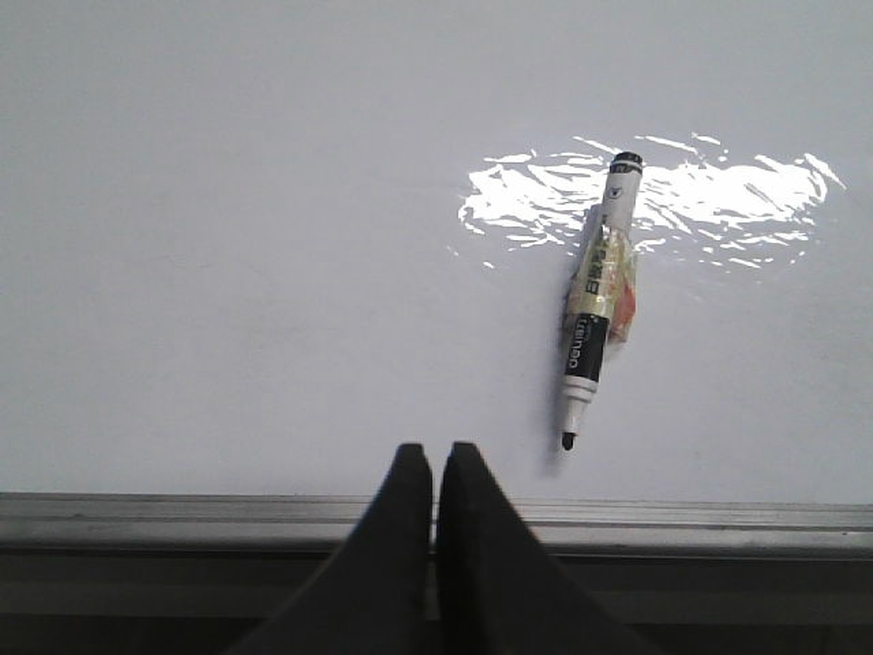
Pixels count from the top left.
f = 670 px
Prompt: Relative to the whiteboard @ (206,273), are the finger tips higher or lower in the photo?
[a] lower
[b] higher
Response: a

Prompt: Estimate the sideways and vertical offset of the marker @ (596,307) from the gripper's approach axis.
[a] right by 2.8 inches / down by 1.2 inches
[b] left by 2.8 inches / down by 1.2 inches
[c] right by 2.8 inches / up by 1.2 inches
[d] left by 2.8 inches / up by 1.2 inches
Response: a

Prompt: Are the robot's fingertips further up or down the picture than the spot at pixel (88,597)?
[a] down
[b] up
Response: b

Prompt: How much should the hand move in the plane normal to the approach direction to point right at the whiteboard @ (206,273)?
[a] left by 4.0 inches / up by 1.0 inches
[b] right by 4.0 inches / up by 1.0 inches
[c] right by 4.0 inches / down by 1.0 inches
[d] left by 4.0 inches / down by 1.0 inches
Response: d

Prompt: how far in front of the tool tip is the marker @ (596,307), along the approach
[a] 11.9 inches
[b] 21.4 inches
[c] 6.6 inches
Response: c

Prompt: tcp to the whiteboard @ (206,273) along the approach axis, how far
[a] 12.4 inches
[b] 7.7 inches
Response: b

